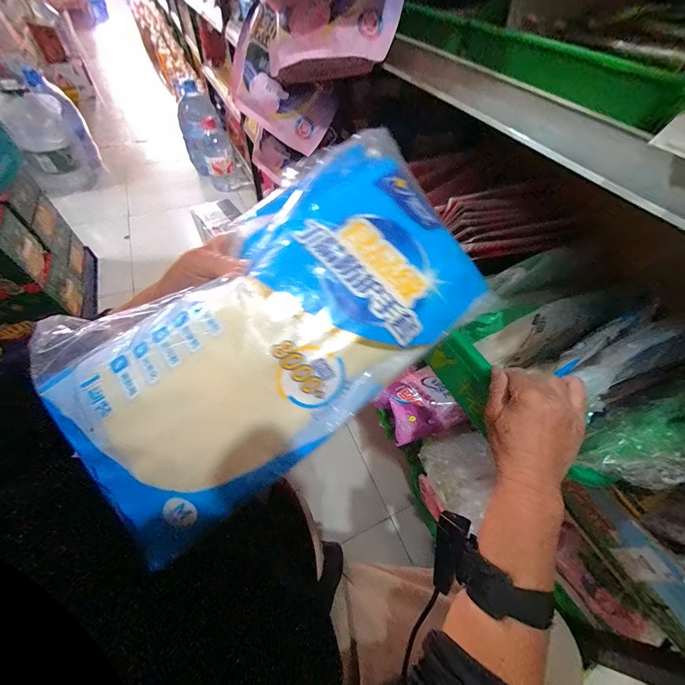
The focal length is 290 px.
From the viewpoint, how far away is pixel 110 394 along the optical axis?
208 mm

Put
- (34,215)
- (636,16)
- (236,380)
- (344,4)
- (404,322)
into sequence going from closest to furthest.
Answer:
(236,380) < (404,322) < (636,16) < (344,4) < (34,215)

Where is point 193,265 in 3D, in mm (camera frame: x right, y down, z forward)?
(-129, -67, 254)

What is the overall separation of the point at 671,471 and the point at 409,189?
344mm

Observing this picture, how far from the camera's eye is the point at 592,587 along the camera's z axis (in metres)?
0.447

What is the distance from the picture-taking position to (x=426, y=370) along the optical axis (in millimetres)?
686

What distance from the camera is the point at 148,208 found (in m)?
1.698

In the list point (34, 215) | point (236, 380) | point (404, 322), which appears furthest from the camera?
point (34, 215)

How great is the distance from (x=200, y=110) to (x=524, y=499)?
2013mm

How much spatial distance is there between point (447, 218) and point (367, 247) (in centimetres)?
25.7

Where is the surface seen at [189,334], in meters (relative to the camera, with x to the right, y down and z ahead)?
(-0.111, -0.006, 0.212)

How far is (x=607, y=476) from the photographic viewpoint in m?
0.279

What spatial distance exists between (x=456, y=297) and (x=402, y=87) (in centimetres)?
49.5

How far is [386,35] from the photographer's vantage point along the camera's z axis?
0.366 m

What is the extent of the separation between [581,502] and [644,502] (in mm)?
90

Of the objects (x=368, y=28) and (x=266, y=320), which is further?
(x=368, y=28)

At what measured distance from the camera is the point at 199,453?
209 mm

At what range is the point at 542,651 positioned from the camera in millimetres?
241

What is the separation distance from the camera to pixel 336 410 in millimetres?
224

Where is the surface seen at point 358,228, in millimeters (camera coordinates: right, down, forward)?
(13, -94, 242)

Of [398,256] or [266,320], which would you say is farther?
[398,256]

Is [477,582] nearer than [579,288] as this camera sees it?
Yes

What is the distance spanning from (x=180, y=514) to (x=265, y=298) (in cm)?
16.8
